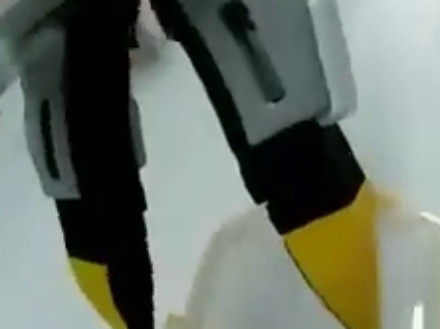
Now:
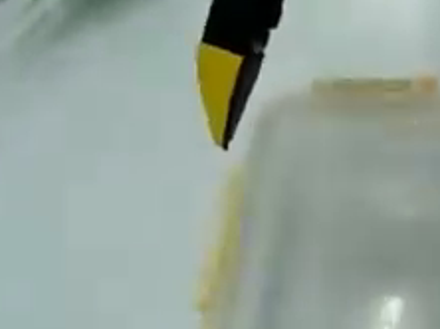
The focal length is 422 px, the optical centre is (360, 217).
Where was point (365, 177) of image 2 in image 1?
hidden
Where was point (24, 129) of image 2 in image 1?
[21, 228]
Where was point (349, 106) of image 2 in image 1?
hidden
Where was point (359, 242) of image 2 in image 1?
out of view
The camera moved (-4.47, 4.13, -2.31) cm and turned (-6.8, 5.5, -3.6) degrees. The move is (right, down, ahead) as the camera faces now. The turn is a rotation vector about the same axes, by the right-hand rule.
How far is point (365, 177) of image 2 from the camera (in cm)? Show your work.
Match in image 1: hidden, so can't triangulate
Depth ≈ 26.0 cm
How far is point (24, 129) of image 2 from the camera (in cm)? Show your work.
Match in image 1: (21, 228)
Lens distortion: too large to triangulate
Depth ≈ 33.0 cm
